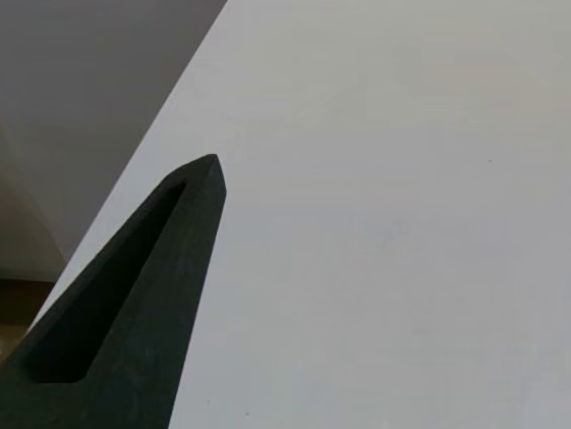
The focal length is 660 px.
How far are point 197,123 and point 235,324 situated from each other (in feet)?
0.602

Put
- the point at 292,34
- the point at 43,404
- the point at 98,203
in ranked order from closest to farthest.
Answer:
the point at 43,404, the point at 292,34, the point at 98,203

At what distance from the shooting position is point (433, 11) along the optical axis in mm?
588

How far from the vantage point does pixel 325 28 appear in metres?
0.578

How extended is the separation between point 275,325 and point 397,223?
0.099 m

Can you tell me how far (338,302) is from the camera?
1.170 ft

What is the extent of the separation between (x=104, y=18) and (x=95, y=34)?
29 millimetres

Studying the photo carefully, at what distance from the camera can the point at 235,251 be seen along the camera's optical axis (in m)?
0.393

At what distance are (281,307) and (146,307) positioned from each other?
10.85 inches

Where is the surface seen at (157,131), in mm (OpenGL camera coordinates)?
(-86, 58, -486)

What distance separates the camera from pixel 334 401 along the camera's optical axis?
0.314 m

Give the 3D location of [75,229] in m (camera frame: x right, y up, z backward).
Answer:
(-0.324, -0.023, -1.143)

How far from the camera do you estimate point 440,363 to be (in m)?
0.320

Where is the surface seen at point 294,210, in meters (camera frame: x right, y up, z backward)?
(0.007, 0.003, -0.414)

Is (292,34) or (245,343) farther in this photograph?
(292,34)

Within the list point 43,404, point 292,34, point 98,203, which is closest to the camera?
point 43,404

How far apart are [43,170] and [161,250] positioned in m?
1.020

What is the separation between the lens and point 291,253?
387mm

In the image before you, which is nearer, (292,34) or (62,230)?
(292,34)

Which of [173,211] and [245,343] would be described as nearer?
[173,211]

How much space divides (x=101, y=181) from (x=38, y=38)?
23.5 centimetres

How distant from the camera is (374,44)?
0.551 meters

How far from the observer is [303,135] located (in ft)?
1.534
